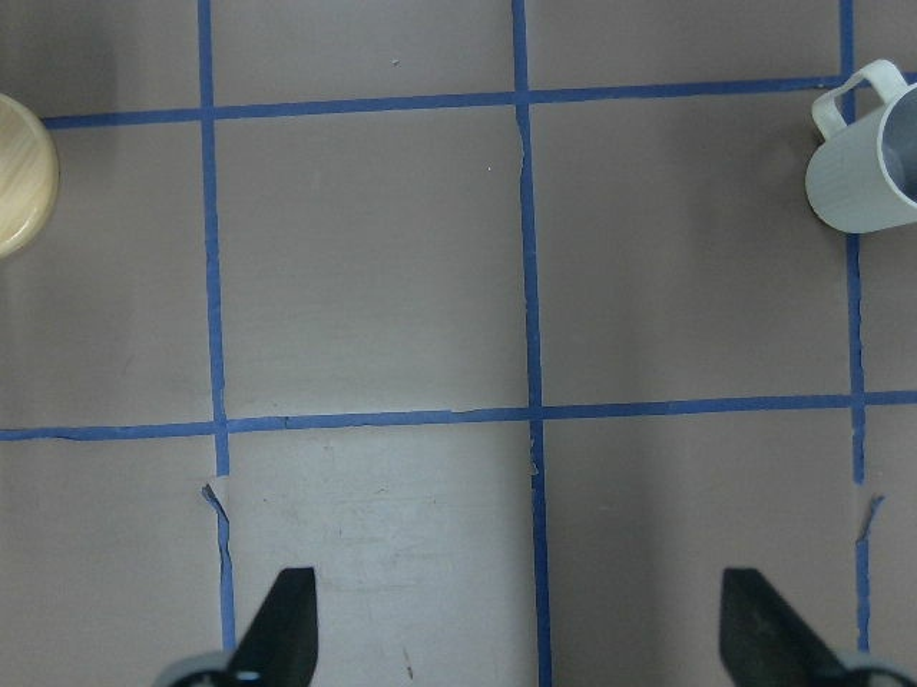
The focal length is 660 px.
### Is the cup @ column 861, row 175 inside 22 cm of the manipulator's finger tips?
No

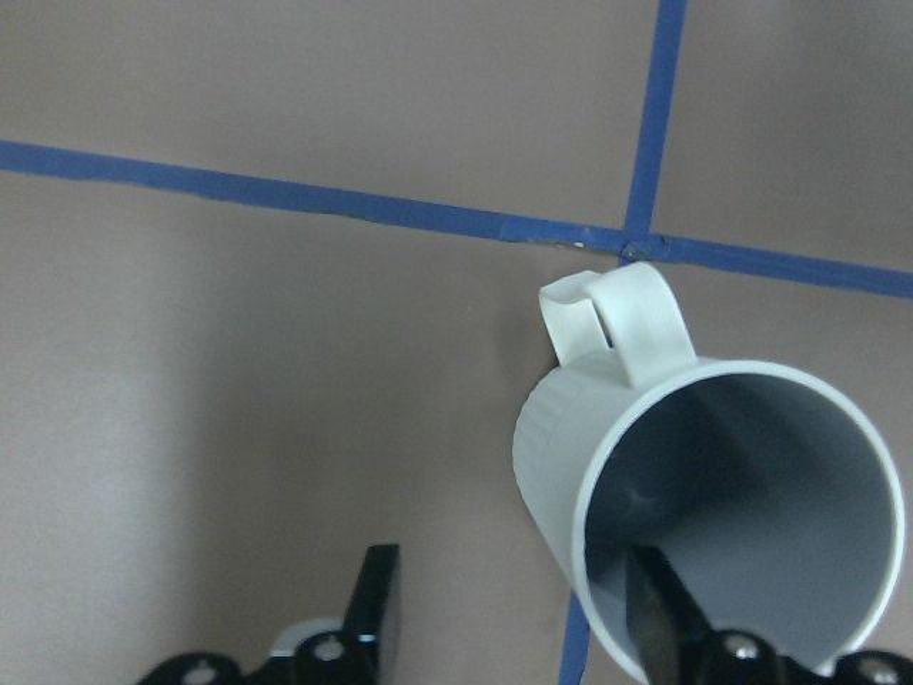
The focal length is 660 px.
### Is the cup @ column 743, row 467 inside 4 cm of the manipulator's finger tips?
No

